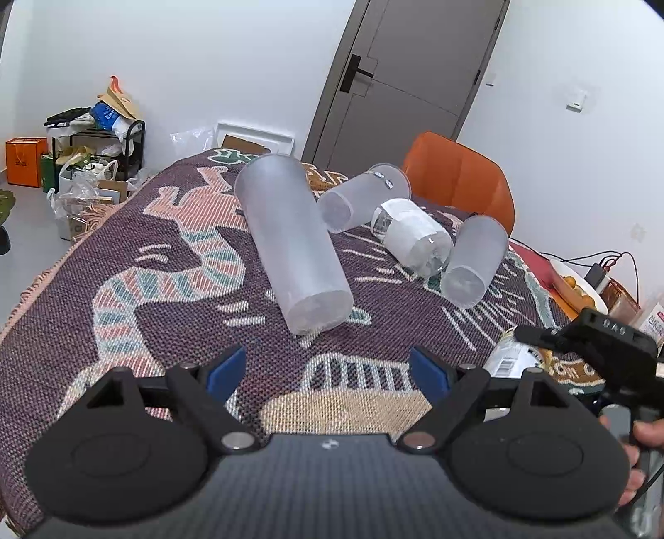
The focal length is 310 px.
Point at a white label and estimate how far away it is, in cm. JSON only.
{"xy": [410, 236], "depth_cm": 34.2}
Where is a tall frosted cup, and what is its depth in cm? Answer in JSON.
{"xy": [292, 245], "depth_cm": 24.0}
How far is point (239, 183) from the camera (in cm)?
30.6
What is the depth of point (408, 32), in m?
1.27
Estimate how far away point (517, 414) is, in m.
0.06
